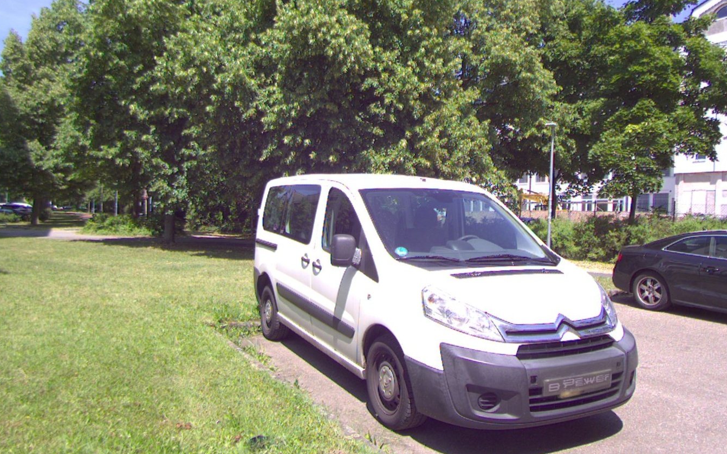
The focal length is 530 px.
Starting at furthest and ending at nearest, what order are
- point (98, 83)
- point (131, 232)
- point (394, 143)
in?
point (131, 232) → point (98, 83) → point (394, 143)

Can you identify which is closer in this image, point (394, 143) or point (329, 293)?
point (329, 293)

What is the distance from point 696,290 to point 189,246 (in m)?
15.0

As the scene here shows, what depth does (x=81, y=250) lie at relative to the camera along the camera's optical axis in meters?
15.6

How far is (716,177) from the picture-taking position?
44632 millimetres

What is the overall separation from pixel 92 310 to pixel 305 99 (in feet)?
25.0

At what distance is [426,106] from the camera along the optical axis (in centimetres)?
1467

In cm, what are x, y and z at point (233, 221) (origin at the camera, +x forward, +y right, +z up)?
(3445, -846, 37)

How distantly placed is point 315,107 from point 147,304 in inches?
286

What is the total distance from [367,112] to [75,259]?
7852 mm

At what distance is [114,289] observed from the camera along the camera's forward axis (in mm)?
7681

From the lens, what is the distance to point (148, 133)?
1692 cm

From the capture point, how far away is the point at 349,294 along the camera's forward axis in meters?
4.19

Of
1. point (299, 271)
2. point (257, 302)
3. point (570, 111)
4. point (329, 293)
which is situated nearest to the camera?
point (329, 293)

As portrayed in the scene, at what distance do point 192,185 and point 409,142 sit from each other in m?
7.94

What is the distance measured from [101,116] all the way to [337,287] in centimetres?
1695

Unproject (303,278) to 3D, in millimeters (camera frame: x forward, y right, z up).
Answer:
(5154, -586, -475)

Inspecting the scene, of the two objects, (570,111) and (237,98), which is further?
(570,111)

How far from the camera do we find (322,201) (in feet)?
16.7

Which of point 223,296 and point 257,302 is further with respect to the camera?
point 223,296

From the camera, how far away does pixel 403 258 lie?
154 inches

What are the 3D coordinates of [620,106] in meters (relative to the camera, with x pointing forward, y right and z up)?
(18.22, 8.76, 3.94)

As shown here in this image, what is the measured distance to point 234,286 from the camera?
9.29 metres
